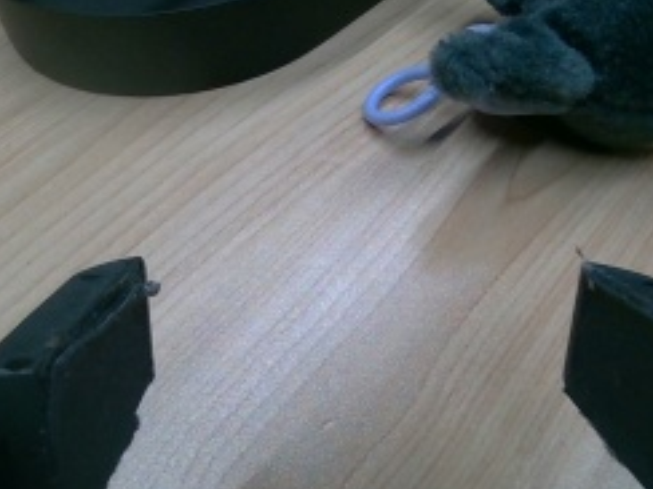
Judging by eye, the point at <536, 394> is 13.3 cm from the camera.
The vector from the point at <119, 311> to the dark plush keychain located at <592, 44> has a length of 13.4 cm.
The estimated depth of the dark plush keychain located at <592, 44> from the camera is 15.2 cm.
